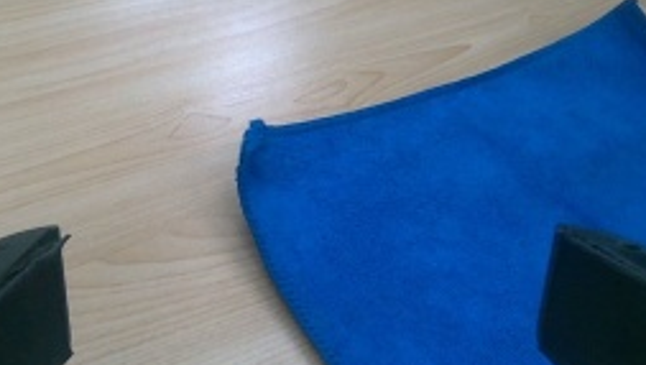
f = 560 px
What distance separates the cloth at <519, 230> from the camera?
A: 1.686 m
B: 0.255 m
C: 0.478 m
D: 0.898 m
B
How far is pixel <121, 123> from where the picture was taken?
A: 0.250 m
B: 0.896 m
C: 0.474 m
A
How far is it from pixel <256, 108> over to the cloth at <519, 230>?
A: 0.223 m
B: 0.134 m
B
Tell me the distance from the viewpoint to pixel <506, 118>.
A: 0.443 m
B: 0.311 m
B
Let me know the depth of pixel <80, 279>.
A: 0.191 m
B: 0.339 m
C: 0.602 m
A
